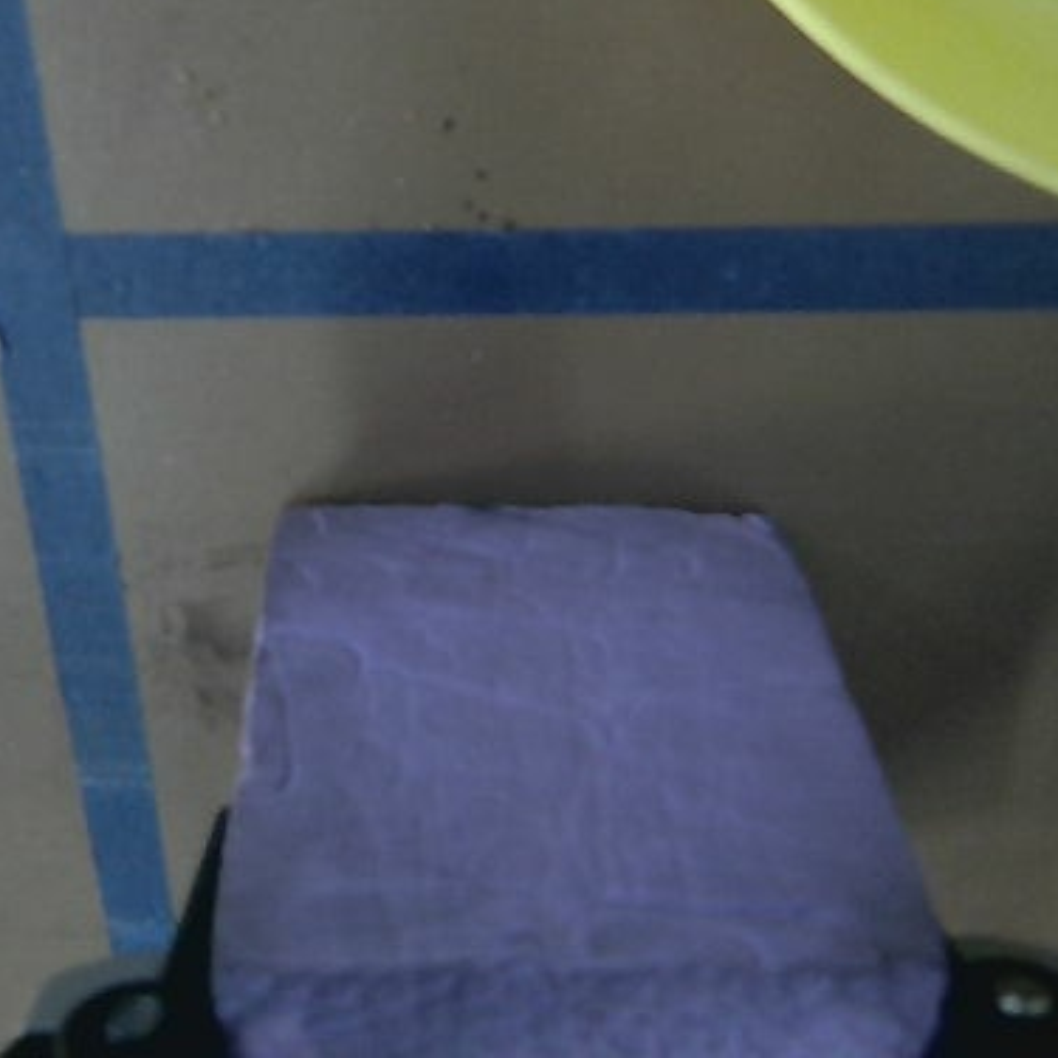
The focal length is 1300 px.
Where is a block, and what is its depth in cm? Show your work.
Location: (551, 791)
Endpoints: (238, 781), (884, 781)
Span in pixels = 884 − 238 = 646 px
Real span ≈ 5.8 cm
Distance from the camera = focal length × real span / span in pixels = 1300 × 5.8 / 646 = 11.7 cm
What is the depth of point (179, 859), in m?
0.184
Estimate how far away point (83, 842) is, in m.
0.183
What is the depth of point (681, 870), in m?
0.106
